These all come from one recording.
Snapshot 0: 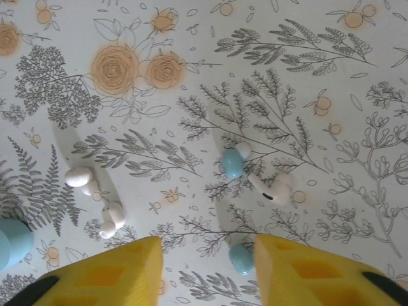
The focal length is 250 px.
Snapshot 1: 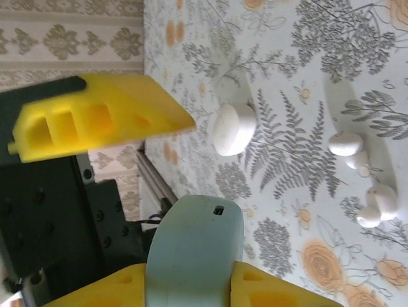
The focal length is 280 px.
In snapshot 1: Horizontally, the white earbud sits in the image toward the right.
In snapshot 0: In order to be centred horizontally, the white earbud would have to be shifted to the right.
